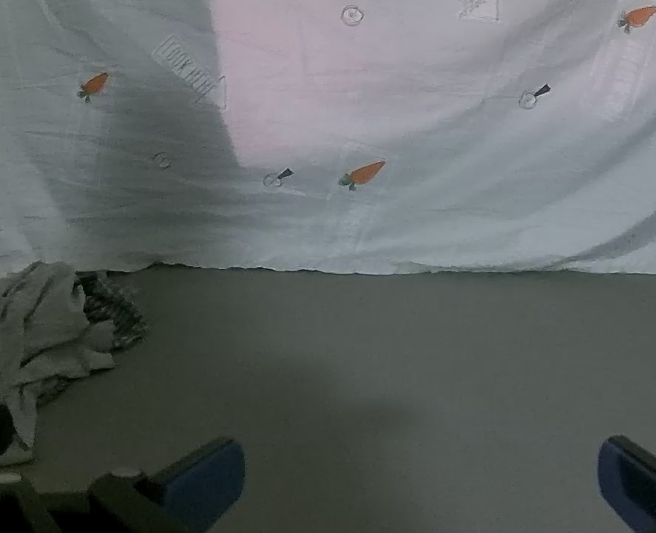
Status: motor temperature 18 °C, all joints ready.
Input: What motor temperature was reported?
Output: 18 °C
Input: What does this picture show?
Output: A pale sheet printed with small carrots hangs or lies across the far side of a plain grey surface, with a crumpled cloth on the left and two blue-tipped gripper fingers at the bottom.
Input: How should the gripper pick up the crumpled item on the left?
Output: Pinch a raised fold of it and lift slowly so it doesn't snag.
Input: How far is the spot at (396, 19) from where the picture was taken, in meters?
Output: 0.697
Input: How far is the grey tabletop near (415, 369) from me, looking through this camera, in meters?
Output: 0.617
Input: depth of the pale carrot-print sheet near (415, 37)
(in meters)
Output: 0.703
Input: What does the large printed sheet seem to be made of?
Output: Thin woven fabric
